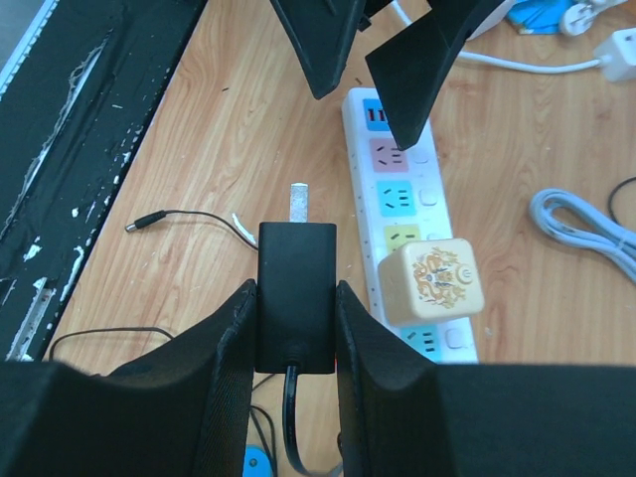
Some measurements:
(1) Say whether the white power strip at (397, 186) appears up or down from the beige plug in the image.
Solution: Up
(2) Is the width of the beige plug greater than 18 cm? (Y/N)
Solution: N
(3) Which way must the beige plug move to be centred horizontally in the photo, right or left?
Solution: Left
